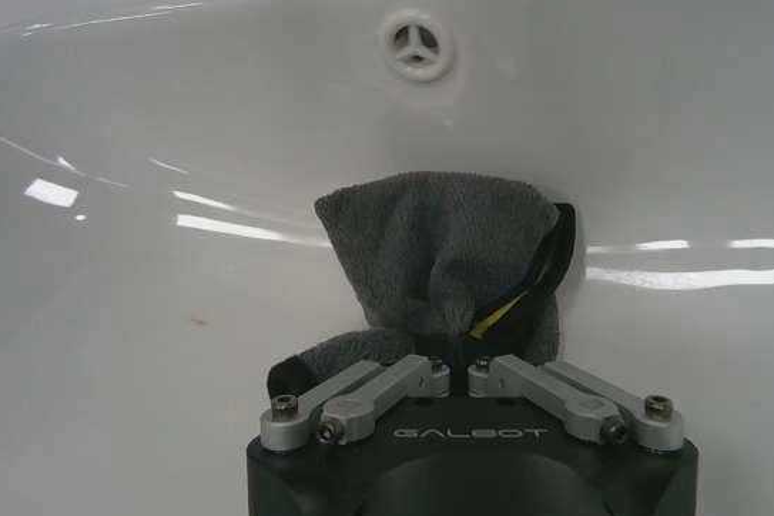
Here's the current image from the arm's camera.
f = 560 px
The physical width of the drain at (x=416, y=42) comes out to 2.8 centimeters.
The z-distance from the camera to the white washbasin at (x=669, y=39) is 18.2 centimeters.
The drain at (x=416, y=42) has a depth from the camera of 21.2 centimeters.
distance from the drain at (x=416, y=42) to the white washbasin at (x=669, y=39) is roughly 8.9 centimeters
